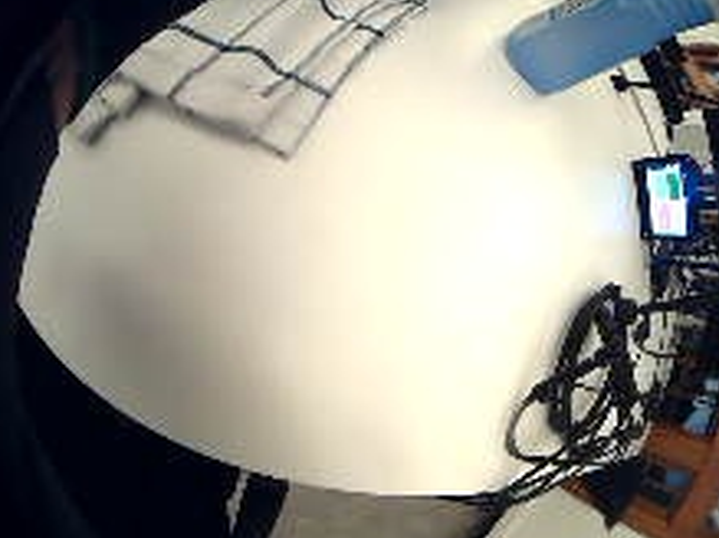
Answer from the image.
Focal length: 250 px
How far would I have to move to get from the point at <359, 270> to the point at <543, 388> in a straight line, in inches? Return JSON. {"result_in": 7.0}
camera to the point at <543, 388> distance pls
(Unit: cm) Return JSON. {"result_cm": 15.1}
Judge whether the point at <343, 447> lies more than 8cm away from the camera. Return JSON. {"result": true}
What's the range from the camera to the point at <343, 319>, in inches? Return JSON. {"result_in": 5.2}
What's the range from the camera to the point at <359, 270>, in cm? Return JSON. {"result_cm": 13.6}
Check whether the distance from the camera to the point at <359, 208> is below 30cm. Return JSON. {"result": true}
